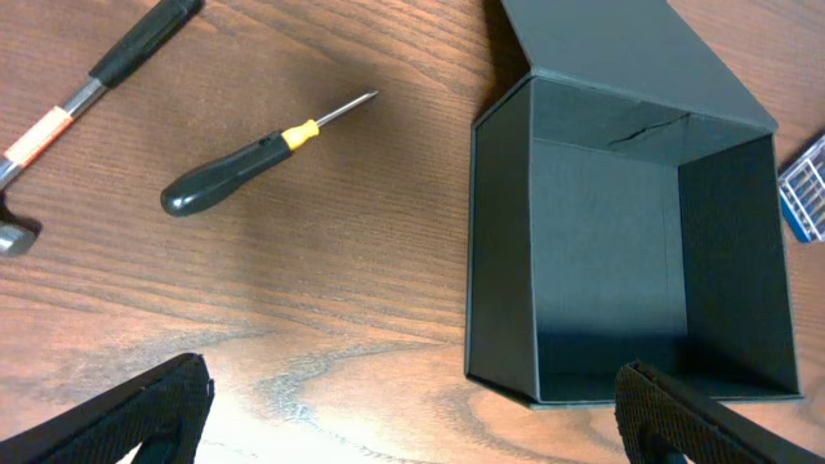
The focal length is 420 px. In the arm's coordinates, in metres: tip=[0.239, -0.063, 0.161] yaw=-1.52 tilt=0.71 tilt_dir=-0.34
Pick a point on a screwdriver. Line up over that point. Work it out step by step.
Screwdriver: at (208, 184)
Spot straight below the gripper: (324, 338)
Error right in the picture ≈ -0.071 m
Error up in the picture ≈ 0.086 m
Picture right, in the arm's axes = (cos(yaw), sin(yaw)) = (cos(-1.52), sin(-1.52)) = (0.051, -0.999)
Picture up, in the arm's axes = (-sin(yaw), cos(yaw)) = (0.999, 0.051)
Move = error right × picture right + error up × picture up = -0.071 × (0.051, -0.999) + 0.086 × (0.999, 0.051) = (0.082, 0.075) m
Goal = tip + move = (0.239, -0.063) + (0.082, 0.075) = (0.321, 0.012) m
Length of the move = √(0.082² + 0.075²) = 0.111 m
Already lined up (within 0.02 m)? 0.111 ≥ 0.02, so no
